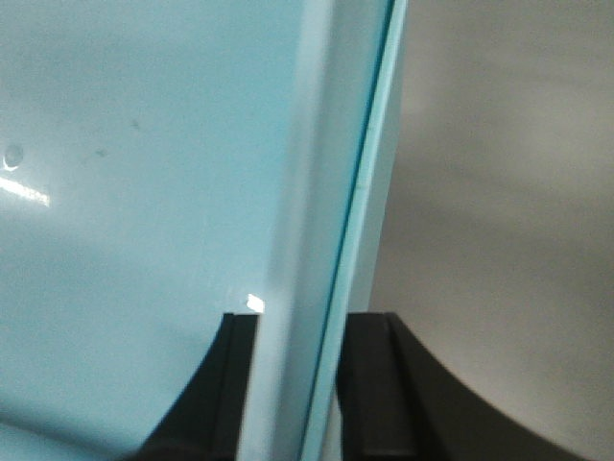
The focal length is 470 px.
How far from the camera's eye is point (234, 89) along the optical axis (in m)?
0.182

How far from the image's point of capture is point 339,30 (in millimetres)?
83

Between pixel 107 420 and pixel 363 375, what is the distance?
0.481 feet

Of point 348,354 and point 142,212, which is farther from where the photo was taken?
point 142,212

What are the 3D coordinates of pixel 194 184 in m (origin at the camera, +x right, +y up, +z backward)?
(-0.044, 0.011, -0.184)

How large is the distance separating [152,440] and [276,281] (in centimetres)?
3.1

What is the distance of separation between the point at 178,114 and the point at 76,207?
0.193 feet

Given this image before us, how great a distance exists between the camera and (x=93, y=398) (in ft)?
0.639

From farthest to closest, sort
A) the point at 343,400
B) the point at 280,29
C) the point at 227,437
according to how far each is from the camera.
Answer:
the point at 280,29 > the point at 343,400 > the point at 227,437

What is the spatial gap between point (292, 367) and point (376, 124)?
0.059m

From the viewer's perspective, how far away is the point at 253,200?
180mm

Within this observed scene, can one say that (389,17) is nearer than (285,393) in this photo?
No

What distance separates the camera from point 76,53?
203 millimetres

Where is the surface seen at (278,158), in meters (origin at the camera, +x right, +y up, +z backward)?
(-0.010, 0.021, -0.179)

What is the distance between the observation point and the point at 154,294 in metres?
0.188

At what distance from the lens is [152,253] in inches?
7.37

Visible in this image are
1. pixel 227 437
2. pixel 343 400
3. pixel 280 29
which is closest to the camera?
pixel 227 437

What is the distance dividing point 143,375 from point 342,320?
0.397ft

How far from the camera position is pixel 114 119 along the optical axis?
19.4 cm

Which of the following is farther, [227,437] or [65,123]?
[65,123]

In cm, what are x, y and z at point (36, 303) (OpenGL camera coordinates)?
(-11.4, -3.8, -20.1)

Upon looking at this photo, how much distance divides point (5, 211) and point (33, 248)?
0.026 meters

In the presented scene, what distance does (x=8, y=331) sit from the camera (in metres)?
0.206
